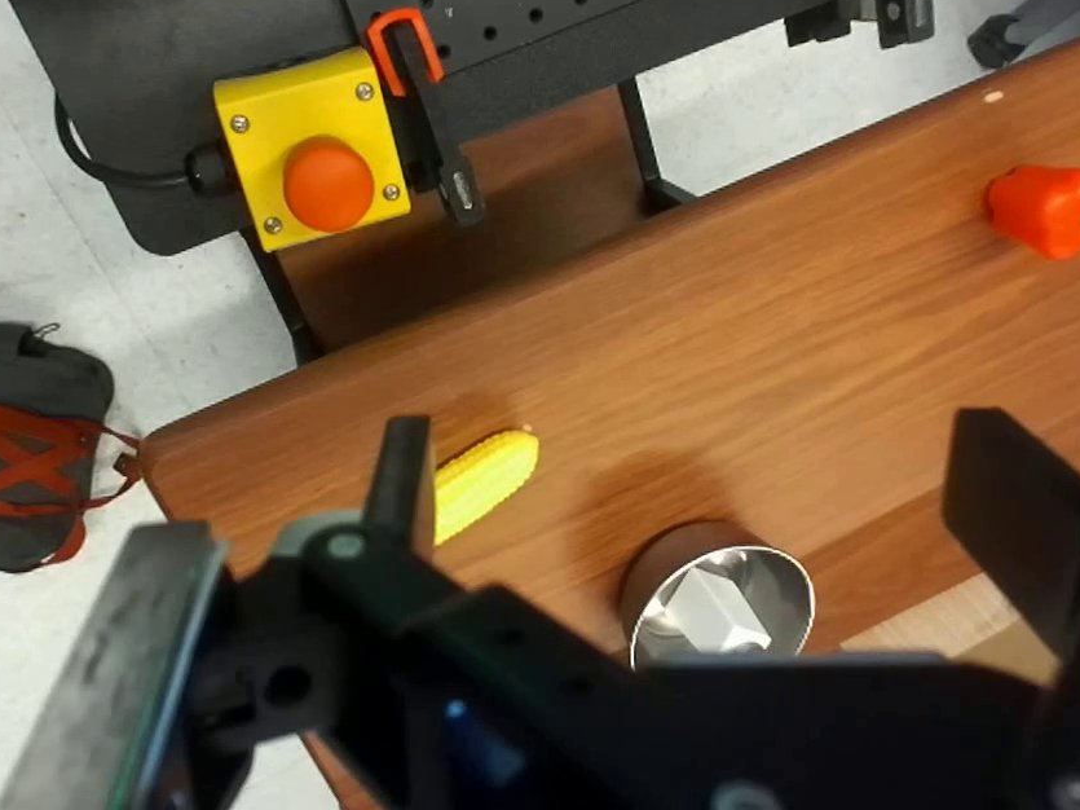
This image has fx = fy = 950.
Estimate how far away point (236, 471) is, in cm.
49.1
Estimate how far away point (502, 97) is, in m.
0.501
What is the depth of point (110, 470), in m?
1.257
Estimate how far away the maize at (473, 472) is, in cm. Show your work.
True size ≈ 3.6 cm
Edge pixels: (460, 453), (497, 506)
Apparent size = sqrt((497 - 460)^2 + (506 - 453)^2) = 65 px
Distance = focal length * true size / apparent size = 950 * 3.6 / 65 = 52.6 cm
